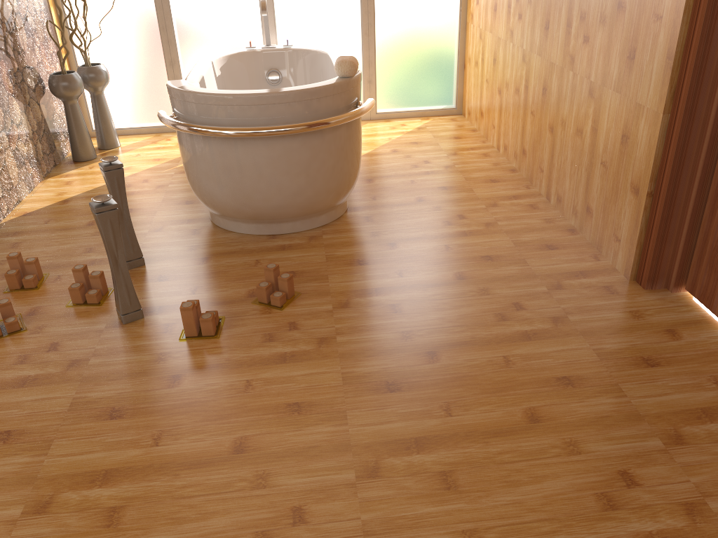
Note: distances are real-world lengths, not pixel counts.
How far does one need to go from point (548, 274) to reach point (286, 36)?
110 inches

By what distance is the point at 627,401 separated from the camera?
71.9 inches

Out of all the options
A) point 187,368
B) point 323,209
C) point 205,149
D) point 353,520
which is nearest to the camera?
point 353,520

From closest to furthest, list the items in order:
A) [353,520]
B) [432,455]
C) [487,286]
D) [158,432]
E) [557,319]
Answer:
[353,520]
[432,455]
[158,432]
[557,319]
[487,286]

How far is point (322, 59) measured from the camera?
3877mm

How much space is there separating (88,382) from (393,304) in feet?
3.54

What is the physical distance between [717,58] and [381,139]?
96.4 inches

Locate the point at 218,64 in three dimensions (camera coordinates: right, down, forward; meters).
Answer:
(-0.86, -1.26, 3.81)

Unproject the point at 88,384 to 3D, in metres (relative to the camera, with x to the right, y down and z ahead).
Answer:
(-0.86, 0.37, 1.98)

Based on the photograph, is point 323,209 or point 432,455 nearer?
point 432,455

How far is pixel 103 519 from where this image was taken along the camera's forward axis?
152cm

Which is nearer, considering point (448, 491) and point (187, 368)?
point (448, 491)

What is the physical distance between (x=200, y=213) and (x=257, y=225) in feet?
1.47

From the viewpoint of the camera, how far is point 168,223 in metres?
3.08

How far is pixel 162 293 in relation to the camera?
97.2 inches

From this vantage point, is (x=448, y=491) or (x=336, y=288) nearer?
(x=448, y=491)

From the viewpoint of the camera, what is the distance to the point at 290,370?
79.0 inches

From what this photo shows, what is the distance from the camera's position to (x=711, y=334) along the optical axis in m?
2.11

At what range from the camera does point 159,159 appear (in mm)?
3976

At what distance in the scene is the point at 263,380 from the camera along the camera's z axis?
1.97 metres

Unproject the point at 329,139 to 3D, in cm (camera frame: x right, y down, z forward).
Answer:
(-13, -55, 266)

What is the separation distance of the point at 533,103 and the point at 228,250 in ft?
5.77

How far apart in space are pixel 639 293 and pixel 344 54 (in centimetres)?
289
